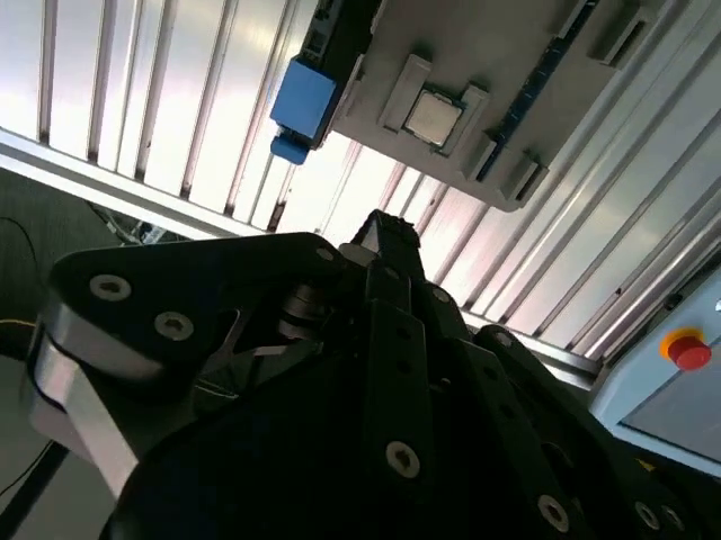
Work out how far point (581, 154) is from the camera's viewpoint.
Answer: 35.3 cm
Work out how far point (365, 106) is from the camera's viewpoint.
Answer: 33.3 cm
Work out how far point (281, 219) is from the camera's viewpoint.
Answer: 39.7 cm
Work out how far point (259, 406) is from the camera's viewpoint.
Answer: 7.0 cm
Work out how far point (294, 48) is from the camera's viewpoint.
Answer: 32.4 cm
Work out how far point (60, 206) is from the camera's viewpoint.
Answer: 133.8 cm
